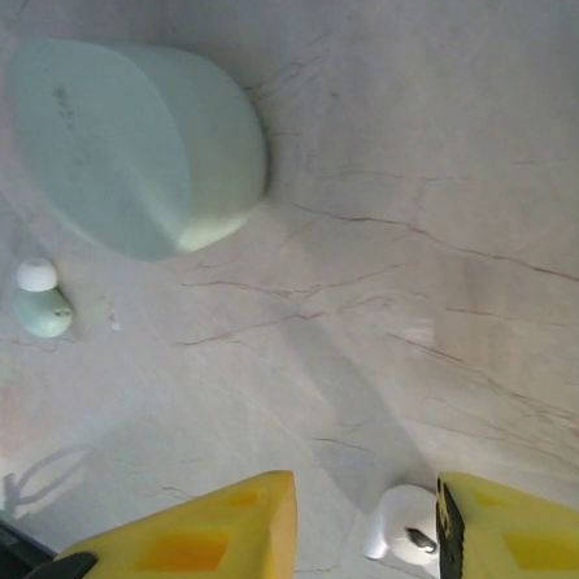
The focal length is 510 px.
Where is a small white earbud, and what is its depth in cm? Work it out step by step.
Location: (36, 274)
Endpoints: (16, 275), (57, 275)
Apparent span = 57 − 16 = 41 px
Real span ≈ 1.3 cm
Depth = focal length × real span ÷ apparent span = 510 × 1.3 ÷ 41 = 16.2 cm
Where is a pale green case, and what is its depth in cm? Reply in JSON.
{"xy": [143, 142], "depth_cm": 8.7}
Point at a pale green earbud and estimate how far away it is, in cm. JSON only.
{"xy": [46, 313], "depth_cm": 17.3}
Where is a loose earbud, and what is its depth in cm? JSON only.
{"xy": [403, 527], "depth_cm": 11.7}
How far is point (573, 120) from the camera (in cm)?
7.2
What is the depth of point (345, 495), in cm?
13.5
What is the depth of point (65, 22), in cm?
12.6
